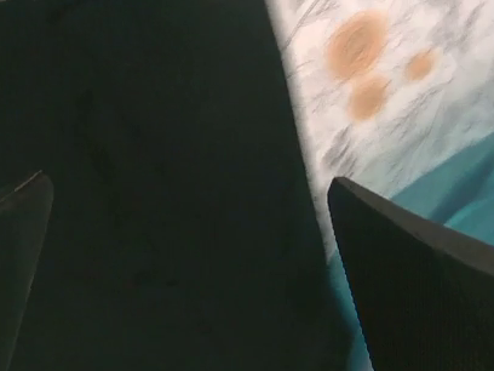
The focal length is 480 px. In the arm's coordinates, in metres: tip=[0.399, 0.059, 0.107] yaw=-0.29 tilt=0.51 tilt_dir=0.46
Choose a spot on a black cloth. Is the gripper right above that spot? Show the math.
Black cloth: pixel (131, 84)
Going straight down, the gripper lands at: (114, 75)
Error right in the picture ≈ 0.007 m
Error up in the picture ≈ -0.006 m
Picture right, in the arm's axes = (cos(yaw), sin(yaw)) = (cos(-0.29), sin(-0.29)) = (0.958, -0.286)
Picture up, in the arm's axes = (-sin(yaw), cos(yaw)) = (0.286, 0.958)
Move = error right * picture right + error up * picture up = 0.007 * (0.958, -0.286) + (-0.006) * (0.286, 0.958) = (0.005, -0.008) m
Target = tip + move = (0.399, 0.059) + (0.005, -0.008) = (0.404, 0.051) m
Distance to move = sqrt(0.005^2 + (-0.008)^2) = 0.009 m
Lined up (within 0.02 m)? 0.009 < 0.02, so yes
